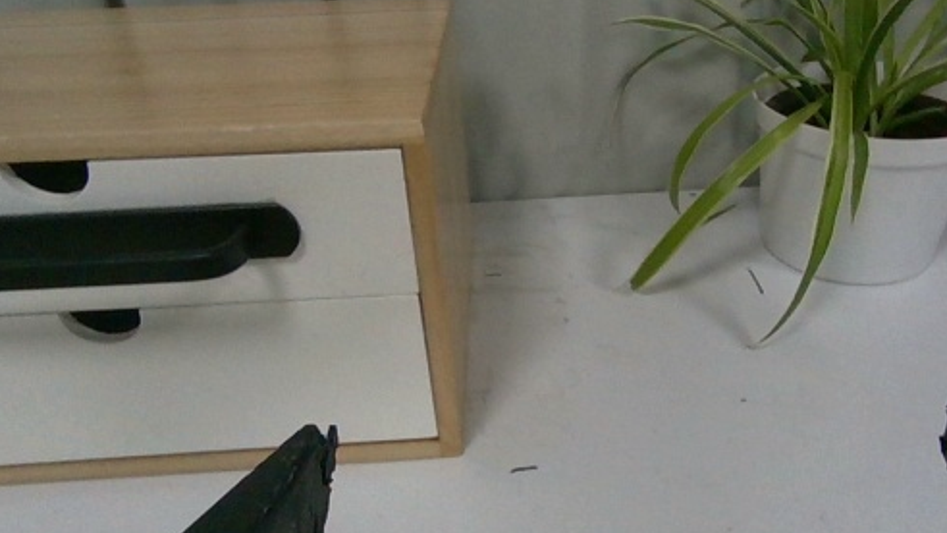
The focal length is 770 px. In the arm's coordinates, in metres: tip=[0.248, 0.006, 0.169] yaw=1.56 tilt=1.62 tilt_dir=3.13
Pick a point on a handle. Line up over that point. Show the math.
Handle: at (107, 250)
Going straight down, the gripper lands: below the image
Gap right in the image ≈ -0.205 m
Gap up in the image ≈ 0.224 m
Image right, in the arm's axes = (cos(yaw), sin(yaw)) = (cos(1.56), sin(1.56)) = (0.011, 1.000)
Image up, in the arm's axes = (-sin(yaw), cos(yaw)) = (-1.000, 0.011)
Move = gap right * image right + gap up * image up = -0.205 * (0.011, 1.000) + 0.224 * (-1.000, 0.011) = (-0.226, -0.203) m
Target = tip + move = (0.248, 0.006) + (-0.226, -0.203) = (0.022, -0.197) m
Length of the move = sqrt((-0.226)^2 + (-0.203)^2) = 0.304 m
Already lined up (within 0.02 m)? 0.304 >= 0.02, so no
